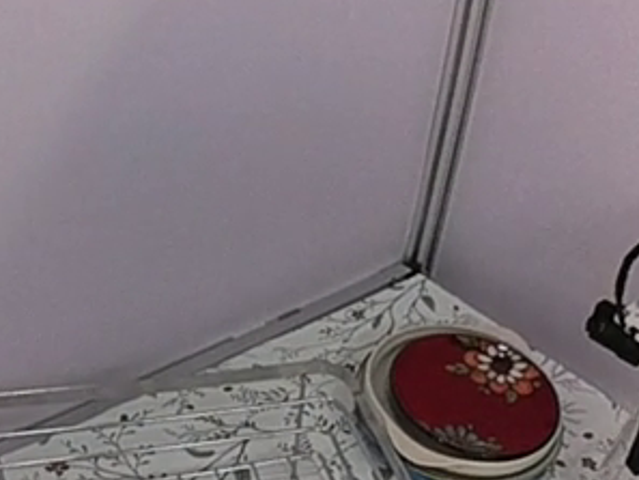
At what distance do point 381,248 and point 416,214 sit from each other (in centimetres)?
6.5

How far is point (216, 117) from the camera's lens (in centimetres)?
60.7

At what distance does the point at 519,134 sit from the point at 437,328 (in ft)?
0.82

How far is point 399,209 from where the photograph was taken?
0.88 m

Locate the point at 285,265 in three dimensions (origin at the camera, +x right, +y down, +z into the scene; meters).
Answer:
(-0.036, 0.027, 0.770)

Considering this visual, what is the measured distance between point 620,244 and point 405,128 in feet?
0.88

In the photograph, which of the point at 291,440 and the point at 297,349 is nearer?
the point at 291,440

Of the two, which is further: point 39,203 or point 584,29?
point 584,29

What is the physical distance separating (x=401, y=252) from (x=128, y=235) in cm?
42.1

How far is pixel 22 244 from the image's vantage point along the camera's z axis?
52.3 centimetres

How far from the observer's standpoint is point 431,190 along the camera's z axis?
2.926ft

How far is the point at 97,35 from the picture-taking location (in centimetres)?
49.3

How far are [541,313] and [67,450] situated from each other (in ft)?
1.82

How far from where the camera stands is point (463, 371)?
67.0 cm

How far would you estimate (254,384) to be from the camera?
68.3 centimetres

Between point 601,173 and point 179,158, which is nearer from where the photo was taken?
point 179,158

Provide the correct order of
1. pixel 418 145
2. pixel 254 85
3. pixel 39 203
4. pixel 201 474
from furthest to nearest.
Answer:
pixel 418 145 → pixel 254 85 → pixel 201 474 → pixel 39 203

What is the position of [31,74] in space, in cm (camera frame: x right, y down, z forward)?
(-19.6, -11.5, 46.8)

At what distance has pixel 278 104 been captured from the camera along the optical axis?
0.66m

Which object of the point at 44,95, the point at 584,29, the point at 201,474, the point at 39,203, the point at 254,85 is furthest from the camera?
the point at 584,29

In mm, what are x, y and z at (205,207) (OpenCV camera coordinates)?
(-101, -29, 647)

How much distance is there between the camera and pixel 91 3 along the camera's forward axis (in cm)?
47.7

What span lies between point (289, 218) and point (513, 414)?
29.0cm
